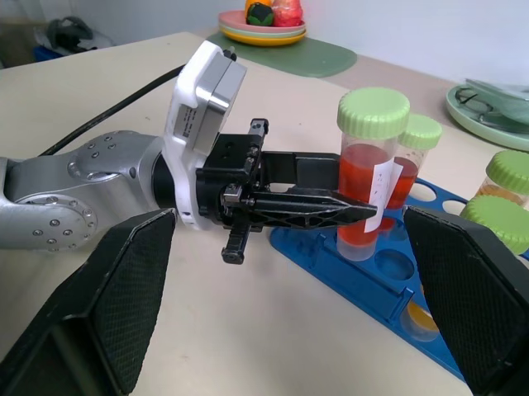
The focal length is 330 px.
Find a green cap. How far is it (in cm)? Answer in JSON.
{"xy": [372, 113], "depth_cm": 15.7}
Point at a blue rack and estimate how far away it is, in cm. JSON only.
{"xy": [381, 284], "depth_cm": 22.4}
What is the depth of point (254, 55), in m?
0.67
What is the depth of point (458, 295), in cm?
7.4
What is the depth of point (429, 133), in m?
0.22
